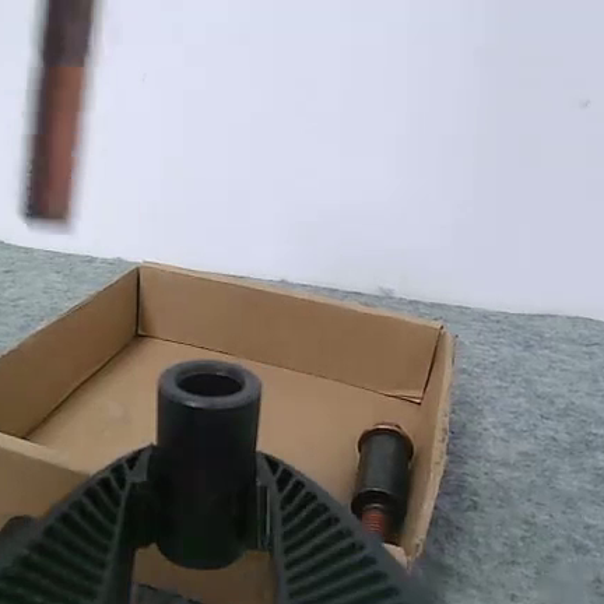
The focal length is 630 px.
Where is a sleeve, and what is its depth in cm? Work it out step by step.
Location: (207, 453)
Endpoints: (199, 568), (209, 360)
Span in the image = sqrt((209 - 199)^2 + (568 - 360)^2) = 208 px
Real span ≈ 3.8 cm
Distance = focal length * real span / span in the image = 630 * 3.8 / 208 = 11.5 cm
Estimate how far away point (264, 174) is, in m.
0.408
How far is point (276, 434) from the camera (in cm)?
26.2
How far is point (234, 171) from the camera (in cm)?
41.2
